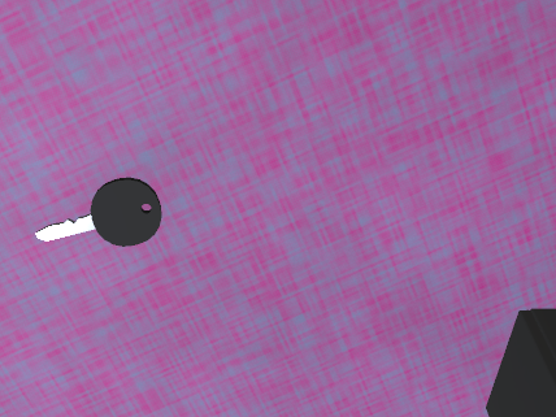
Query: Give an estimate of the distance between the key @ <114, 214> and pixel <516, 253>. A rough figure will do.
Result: 169 mm
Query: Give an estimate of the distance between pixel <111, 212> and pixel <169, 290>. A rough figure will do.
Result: 42 mm
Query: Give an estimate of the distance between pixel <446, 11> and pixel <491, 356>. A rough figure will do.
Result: 152 mm
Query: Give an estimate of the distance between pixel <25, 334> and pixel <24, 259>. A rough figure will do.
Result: 35 mm
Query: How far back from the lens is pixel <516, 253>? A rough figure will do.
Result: 307 mm
